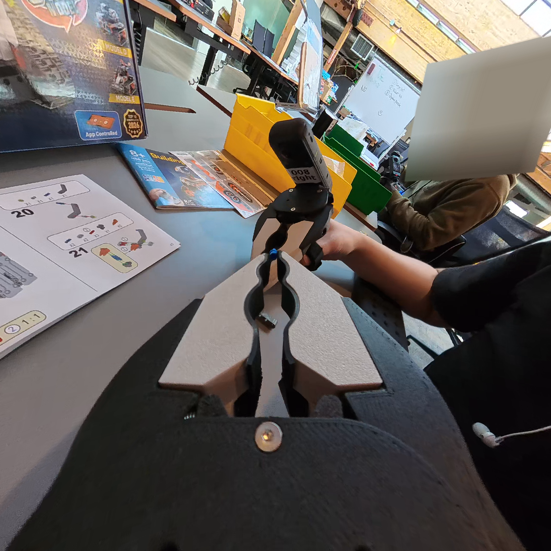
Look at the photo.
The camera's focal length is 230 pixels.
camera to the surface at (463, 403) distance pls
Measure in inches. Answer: 10.7 inches.
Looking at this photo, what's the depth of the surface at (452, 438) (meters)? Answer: 0.053 meters.
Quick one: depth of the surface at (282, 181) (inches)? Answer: 19.4 inches.
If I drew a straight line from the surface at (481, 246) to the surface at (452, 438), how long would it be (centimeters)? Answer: 136.6 centimeters.
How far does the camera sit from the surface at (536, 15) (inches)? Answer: 163.0 inches.
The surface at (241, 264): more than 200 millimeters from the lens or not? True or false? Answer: True.
